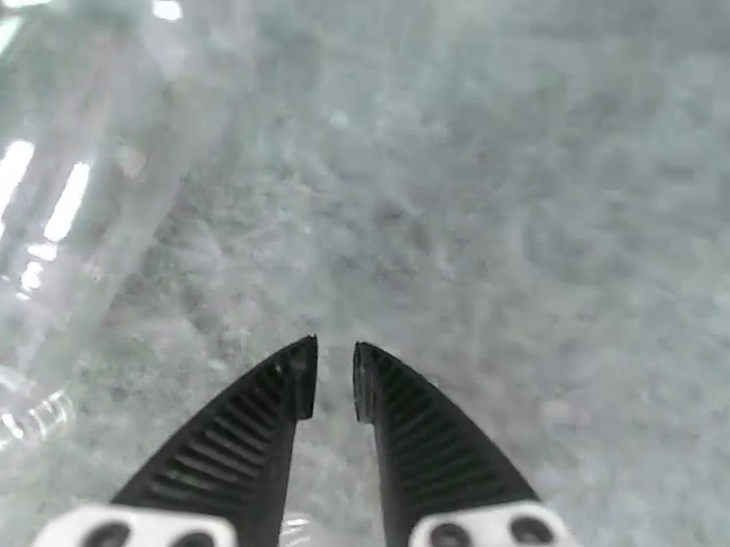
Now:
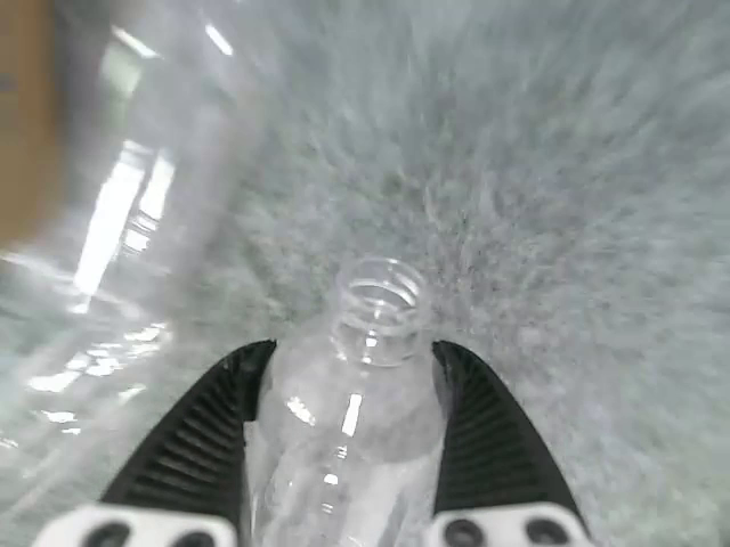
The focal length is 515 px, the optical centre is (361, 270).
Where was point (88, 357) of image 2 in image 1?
out of view
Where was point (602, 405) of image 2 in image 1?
[635, 494]
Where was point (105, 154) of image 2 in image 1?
out of view
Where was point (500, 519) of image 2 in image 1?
on the gripper
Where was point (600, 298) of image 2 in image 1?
[646, 366]
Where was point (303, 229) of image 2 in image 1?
[264, 269]
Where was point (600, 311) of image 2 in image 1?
[644, 383]
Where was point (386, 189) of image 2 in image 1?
[378, 220]
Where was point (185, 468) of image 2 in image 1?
on the gripper
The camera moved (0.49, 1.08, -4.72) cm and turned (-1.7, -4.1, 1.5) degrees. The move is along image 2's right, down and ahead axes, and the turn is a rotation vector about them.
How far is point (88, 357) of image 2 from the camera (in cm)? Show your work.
In image 1: out of view, so can't triangulate
Depth: about 20.8 cm
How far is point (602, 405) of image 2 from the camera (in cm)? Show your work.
In image 1: (635, 494)
Lens distortion: small
Corrected for the turn = (635, 494) rotated by (1.7, 4.1, -1.5) degrees = (686, 477)
Shift in x = 686 - 602 = 84 px
Pixels from centre = 686 - 361 = 325 px
Depth = (focal length * move right - pixels from centre * move ahead) / shift = (515 * 0.49 - 325 * (-4.72)) / 84 = (252.35 - (-1534)) / 84 = 1786.35 / 84 = 21.3 cm
